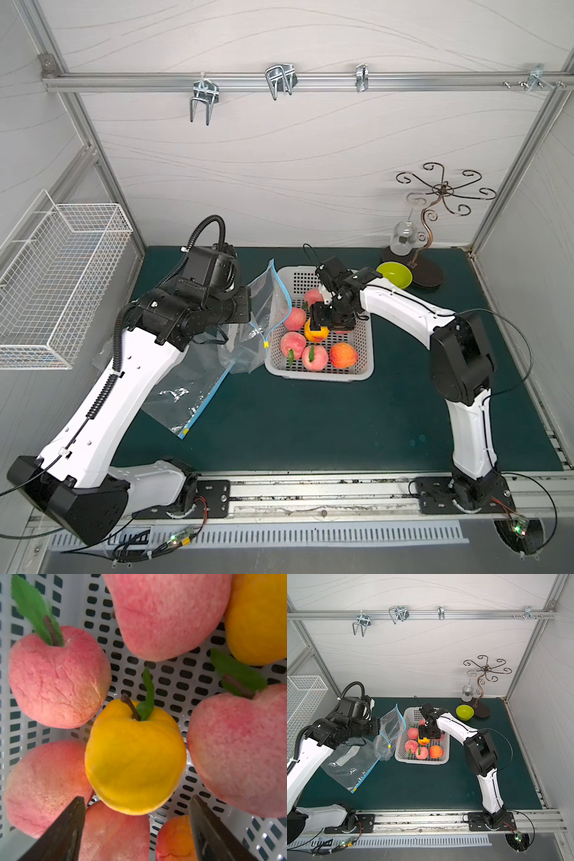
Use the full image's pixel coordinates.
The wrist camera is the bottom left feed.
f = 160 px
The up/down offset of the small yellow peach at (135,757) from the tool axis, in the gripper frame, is 3.1 centimetres up.
